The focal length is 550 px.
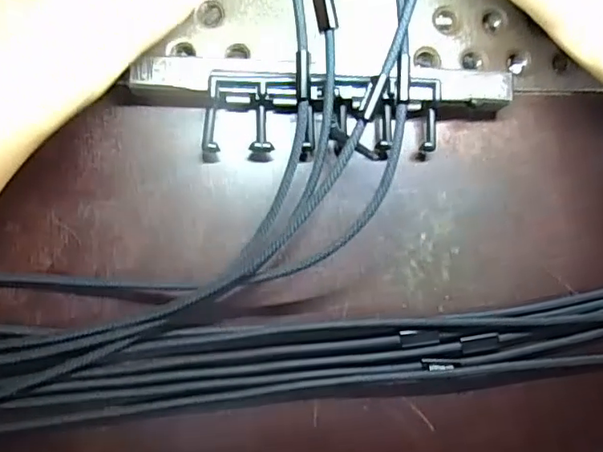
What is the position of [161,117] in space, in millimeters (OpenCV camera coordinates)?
(-66, -52, 262)

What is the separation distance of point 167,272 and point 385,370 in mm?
114

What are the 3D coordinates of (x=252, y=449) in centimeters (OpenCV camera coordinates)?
(-2.3, 10.5, 26.1)

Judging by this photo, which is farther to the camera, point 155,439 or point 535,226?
point 535,226

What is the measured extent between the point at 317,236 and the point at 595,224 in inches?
5.58

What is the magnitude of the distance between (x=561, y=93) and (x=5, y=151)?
10.13 inches

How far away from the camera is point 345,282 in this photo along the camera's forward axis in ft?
0.879

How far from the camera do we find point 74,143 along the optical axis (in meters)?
0.258

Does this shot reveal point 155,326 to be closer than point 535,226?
Yes

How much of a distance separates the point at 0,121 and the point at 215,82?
94mm

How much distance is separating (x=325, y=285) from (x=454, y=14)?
154mm

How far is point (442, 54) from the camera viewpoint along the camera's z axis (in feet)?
0.928

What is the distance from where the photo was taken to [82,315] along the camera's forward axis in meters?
0.254

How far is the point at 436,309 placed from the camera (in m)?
0.272

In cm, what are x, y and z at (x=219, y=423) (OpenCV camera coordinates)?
(-3.8, 9.2, 25.8)

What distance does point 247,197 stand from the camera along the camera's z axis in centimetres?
26.6

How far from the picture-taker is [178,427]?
256 millimetres

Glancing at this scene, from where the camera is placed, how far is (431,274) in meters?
0.273

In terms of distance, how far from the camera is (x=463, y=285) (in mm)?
274

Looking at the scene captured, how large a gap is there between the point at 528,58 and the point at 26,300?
27.5 cm
